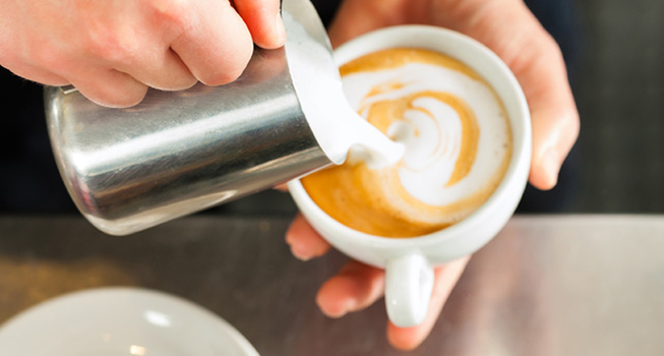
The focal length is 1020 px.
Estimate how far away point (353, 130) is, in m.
0.405
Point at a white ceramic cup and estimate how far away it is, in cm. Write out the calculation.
Location: (459, 235)
Endpoints: (394, 322), (469, 38)
Span in pixels = √((469 - 394)² + (322 - 38)²) = 294 px
Physical span ≈ 12.2 cm
Distance = focal length · physical span / span in pixels = 1020 · 12.2 / 294 = 42.3 cm
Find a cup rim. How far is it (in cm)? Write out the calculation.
Location: (516, 155)
Endpoints: (402, 246), (459, 33)
Span in pixels = √((459 - 402)² + (246 - 33)²) = 220 px
Physical span ≈ 9.5 cm
Distance = focal length · physical span / span in pixels = 1020 · 9.5 / 220 = 44.0 cm
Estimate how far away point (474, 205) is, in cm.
42.4
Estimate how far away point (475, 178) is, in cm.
43.0
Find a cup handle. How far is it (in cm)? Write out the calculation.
Location: (408, 289)
Endpoints: (405, 327), (412, 253)
Span in pixels = √((412 - 405)² + (327 - 253)²) = 74 px
Physical span ≈ 3.0 cm
Distance = focal length · physical span / span in pixels = 1020 · 3.0 / 74 = 41.4 cm
